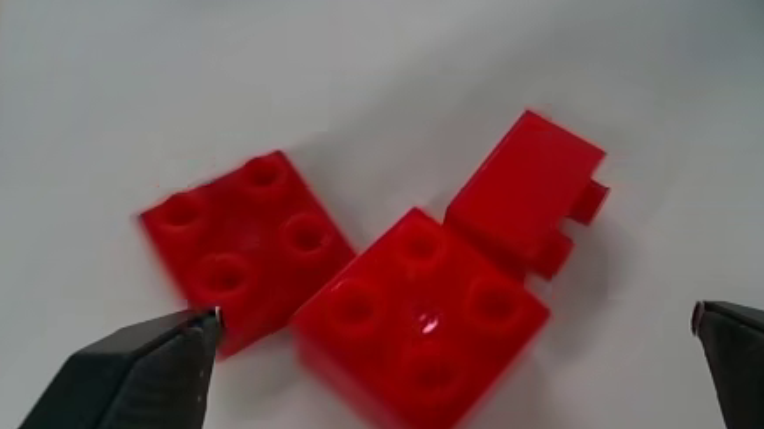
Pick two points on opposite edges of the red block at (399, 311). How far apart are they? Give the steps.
Physical size ≈ 3.4 cm
Opposite edges: (349, 265), (486, 391)
Size in the image = √((486 − 349)² + (391 − 265)²) = 186 px
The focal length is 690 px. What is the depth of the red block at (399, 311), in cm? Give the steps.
Distance = focal length × physical size ÷ size in the image = 690 × 3.4 ÷ 186 = 12.6 cm
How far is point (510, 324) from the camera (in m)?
0.126
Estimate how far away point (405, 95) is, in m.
0.180
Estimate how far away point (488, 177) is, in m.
0.146
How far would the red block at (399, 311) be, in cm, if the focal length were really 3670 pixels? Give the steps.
Distance = focal length × physical size ÷ size in the image = 3670 × 3.4 ÷ 186 = 67.1 cm
